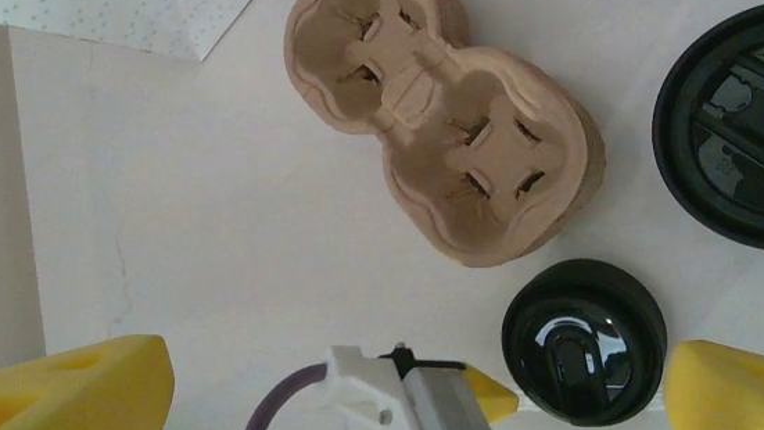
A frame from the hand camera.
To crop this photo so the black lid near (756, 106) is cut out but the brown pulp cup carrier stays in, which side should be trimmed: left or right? right
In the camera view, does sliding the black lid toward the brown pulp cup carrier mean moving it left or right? left
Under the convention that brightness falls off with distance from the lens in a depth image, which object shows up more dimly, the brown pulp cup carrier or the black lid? the brown pulp cup carrier
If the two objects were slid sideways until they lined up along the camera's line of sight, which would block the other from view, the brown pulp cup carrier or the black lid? the black lid
